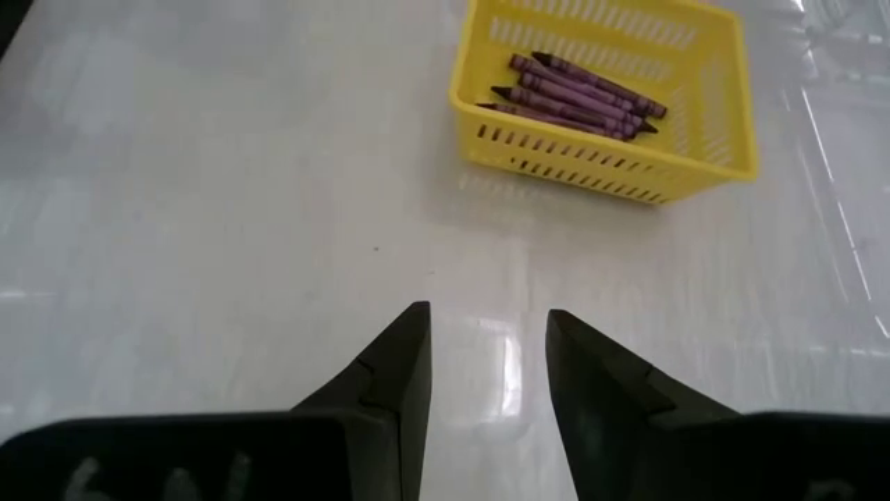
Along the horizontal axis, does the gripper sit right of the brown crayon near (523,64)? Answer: No.
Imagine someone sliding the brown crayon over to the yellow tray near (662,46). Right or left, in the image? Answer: Right.
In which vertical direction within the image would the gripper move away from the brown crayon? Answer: Down.
